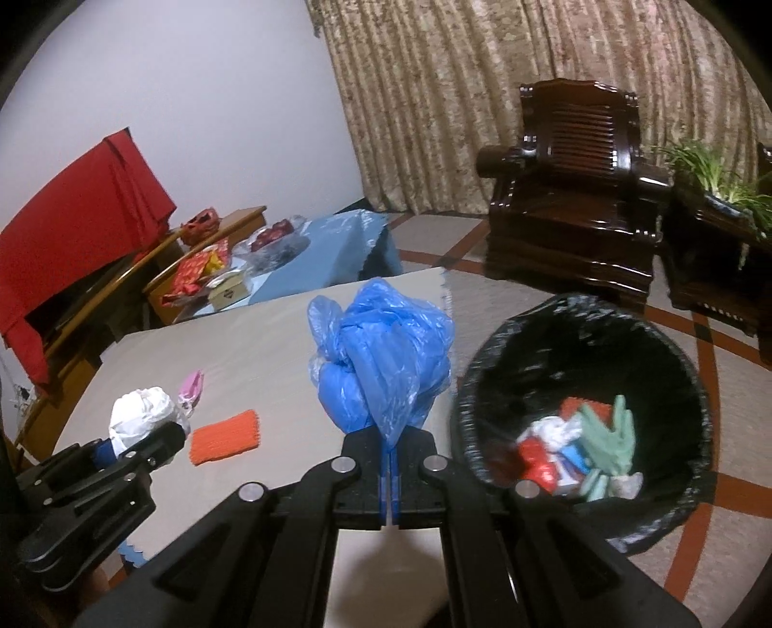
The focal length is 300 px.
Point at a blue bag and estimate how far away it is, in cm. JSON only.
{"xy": [381, 363], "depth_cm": 12.4}
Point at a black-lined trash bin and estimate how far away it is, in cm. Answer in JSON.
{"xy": [577, 345], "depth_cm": 36.8}
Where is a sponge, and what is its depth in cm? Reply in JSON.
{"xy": [237, 435], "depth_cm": 37.5}
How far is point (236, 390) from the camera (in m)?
0.469
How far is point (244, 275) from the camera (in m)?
0.750
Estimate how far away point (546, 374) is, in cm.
40.7
